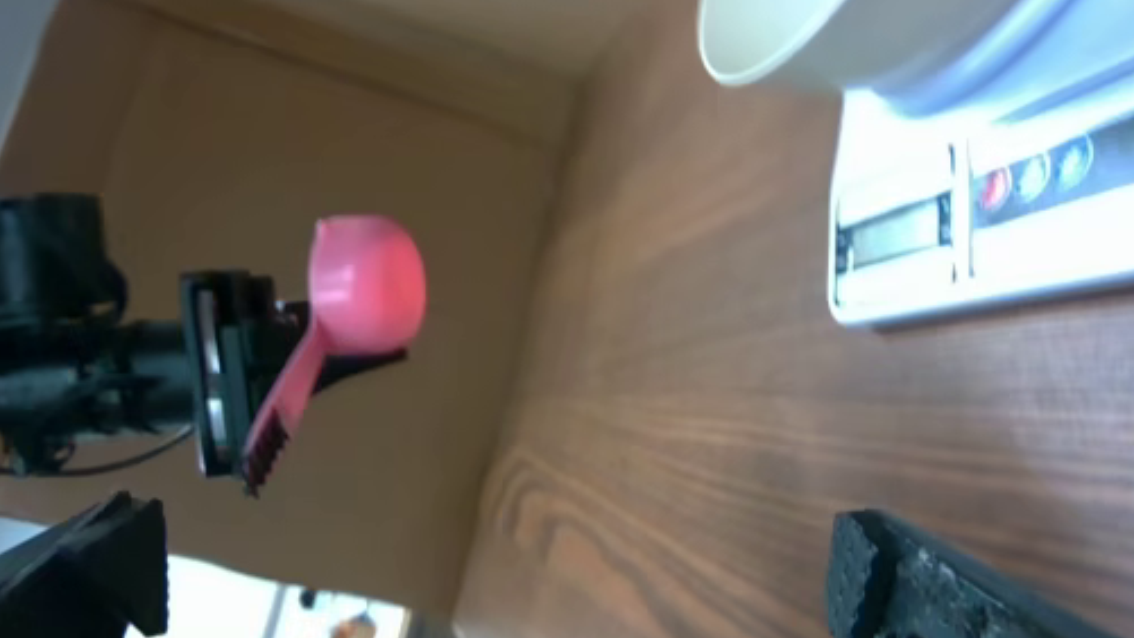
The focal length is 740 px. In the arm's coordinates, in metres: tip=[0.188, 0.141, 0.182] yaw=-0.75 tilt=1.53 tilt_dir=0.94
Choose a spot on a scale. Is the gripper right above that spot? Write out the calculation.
Scale: at (1028, 186)
Spot straight below the gripper: right of the image
Offset right in the image: about 0.036 m (measured in the arm's xy plane; from this camera angle, the point appears left of the landing spot)
Offset up in the image: about 0.159 m
Image right, in the arm's axes = (cos(yaw), sin(yaw)) = (cos(-0.75), sin(-0.75)) = (0.732, -0.682)
Image up, in the arm's axes = (-sin(yaw), cos(yaw)) = (0.682, 0.732)
Move = offset right * image right + offset up * image up = 0.036 * (0.732, -0.682) + 0.159 * (0.682, 0.732) = (0.135, 0.092) m
Goal = tip + move = (0.188, 0.141) + (0.135, 0.092) = (0.323, 0.233) m
Length of the move = sqrt(0.135^2 + 0.092^2) = 0.163 m
Lined up (within 0.02 m)? 0.163 >= 0.02, so no
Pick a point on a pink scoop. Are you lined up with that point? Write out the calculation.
Pink scoop: at (363, 272)
Spot straight below the gripper: right of the image
Offset right in the image: about -0.117 m
Offset up in the image: about 0.231 m
Image right, in the arm's axes = (cos(yaw), sin(yaw)) = (cos(-0.75), sin(-0.75)) = (0.732, -0.682)
Image up, in the arm's axes = (-sin(yaw), cos(yaw)) = (0.682, 0.732)
Move = offset right * image right + offset up * image up = -0.117 * (0.732, -0.682) + 0.231 * (0.682, 0.732) = (0.072, 0.249) m
Goal = tip + move = (0.188, 0.141) + (0.072, 0.249) = (0.260, 0.390) m
Length of the move = sqrt(0.072^2 + 0.249^2) = 0.259 m
Lined up (within 0.02 m)? 0.259 >= 0.02, so no
